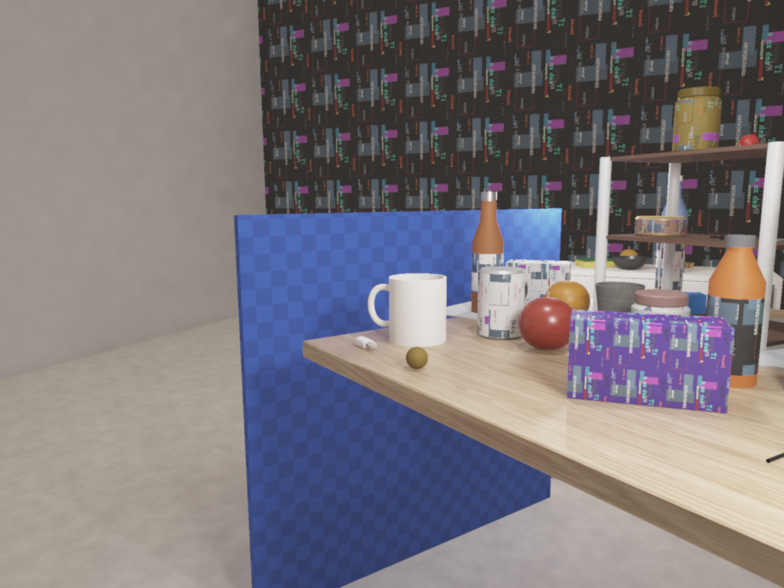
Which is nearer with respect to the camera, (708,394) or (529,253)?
(708,394)

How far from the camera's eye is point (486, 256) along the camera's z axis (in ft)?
3.625

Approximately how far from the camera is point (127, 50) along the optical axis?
344.9 cm

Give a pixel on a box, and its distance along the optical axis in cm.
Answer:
[650,360], 61.8 cm

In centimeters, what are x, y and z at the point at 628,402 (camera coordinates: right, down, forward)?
(25.5, 11.7, 63.1)

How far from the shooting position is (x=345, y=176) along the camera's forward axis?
171.00 inches

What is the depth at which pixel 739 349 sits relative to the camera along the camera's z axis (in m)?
0.676

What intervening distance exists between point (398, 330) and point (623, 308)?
0.348m

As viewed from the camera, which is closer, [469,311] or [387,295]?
[469,311]

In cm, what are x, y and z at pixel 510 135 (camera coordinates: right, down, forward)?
(76.3, -102.0, 377.9)

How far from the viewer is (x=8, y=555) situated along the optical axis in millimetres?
1463

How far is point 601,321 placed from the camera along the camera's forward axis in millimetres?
628

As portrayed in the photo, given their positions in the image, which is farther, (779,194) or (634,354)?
(779,194)

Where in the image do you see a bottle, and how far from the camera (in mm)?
(739,305), 670 mm

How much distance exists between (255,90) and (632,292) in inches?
164.26

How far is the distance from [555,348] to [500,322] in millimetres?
103

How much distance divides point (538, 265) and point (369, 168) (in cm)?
315.2

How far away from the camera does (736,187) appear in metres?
3.278

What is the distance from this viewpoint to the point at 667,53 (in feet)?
10.926
